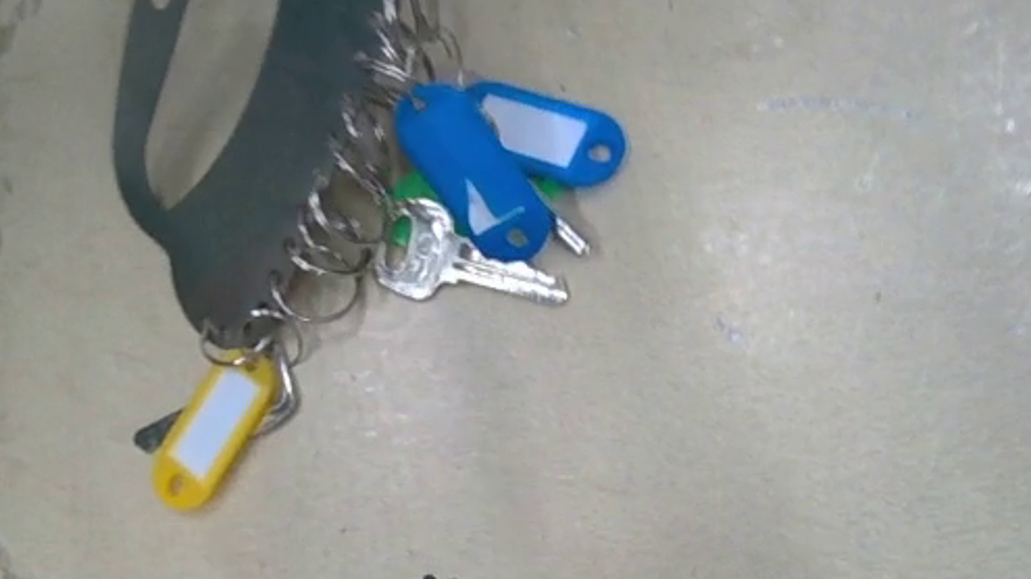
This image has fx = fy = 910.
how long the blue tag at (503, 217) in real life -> About 5.0 centimetres
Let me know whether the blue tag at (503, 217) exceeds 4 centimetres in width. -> No
